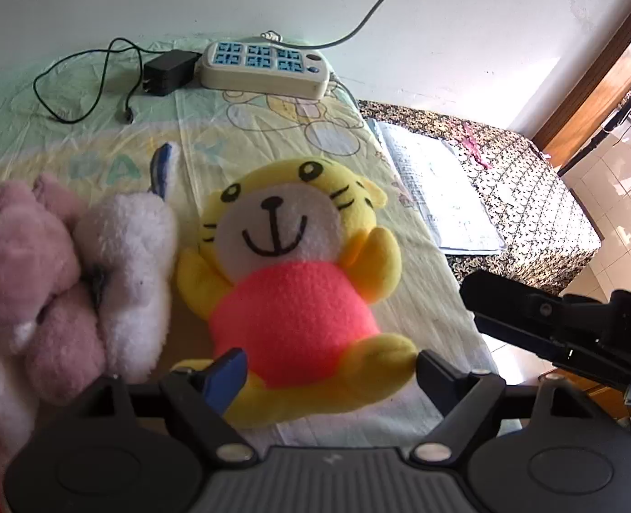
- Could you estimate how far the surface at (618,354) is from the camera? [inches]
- 2.8 in
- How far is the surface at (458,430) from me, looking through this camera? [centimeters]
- 6.4 cm
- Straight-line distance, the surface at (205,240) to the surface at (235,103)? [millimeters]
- 237 mm
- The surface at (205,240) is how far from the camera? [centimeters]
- 20.2 cm
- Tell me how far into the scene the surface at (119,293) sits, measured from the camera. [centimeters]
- 14.9 cm
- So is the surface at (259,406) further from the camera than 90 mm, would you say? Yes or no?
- Yes
